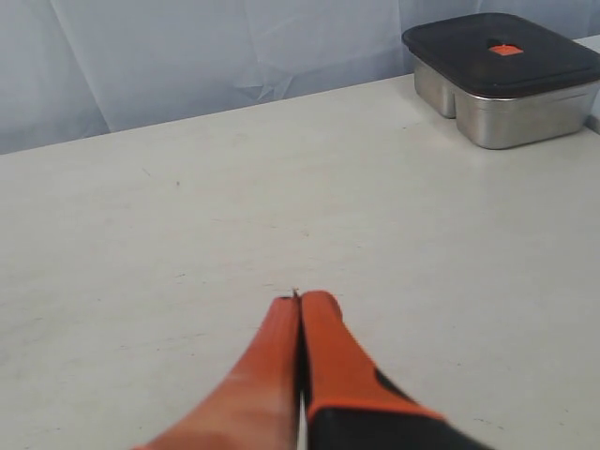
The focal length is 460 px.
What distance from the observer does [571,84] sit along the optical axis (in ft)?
1.479

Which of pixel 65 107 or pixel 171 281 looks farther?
pixel 65 107

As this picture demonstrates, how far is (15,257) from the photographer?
461mm

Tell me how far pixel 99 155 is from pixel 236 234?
11.48 inches

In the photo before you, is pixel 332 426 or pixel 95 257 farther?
pixel 95 257

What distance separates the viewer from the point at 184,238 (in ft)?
1.467

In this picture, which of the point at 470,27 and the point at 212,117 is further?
the point at 212,117

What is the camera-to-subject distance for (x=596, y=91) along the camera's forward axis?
0.465m

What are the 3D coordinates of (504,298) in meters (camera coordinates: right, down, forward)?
(0.150, 0.068, 0.338)

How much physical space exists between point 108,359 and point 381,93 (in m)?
0.488

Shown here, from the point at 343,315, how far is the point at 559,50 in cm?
37.8

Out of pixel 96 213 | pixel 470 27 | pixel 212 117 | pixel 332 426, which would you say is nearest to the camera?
pixel 332 426

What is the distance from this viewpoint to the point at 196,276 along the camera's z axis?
15.83 inches

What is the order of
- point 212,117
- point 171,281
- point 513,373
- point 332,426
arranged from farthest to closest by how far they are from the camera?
1. point 212,117
2. point 171,281
3. point 513,373
4. point 332,426

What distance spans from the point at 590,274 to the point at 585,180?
127mm

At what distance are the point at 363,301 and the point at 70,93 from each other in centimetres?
56.8

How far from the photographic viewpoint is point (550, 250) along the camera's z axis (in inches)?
14.53

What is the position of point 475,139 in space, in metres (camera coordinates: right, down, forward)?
(0.190, -0.071, 0.499)

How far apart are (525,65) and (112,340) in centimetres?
46.5

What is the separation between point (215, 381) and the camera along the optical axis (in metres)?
0.316

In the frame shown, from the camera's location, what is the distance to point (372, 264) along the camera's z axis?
1.258ft

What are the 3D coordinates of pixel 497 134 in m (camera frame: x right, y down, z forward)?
(0.204, -0.073, 0.479)

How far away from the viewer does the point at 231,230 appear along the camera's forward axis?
44.7cm
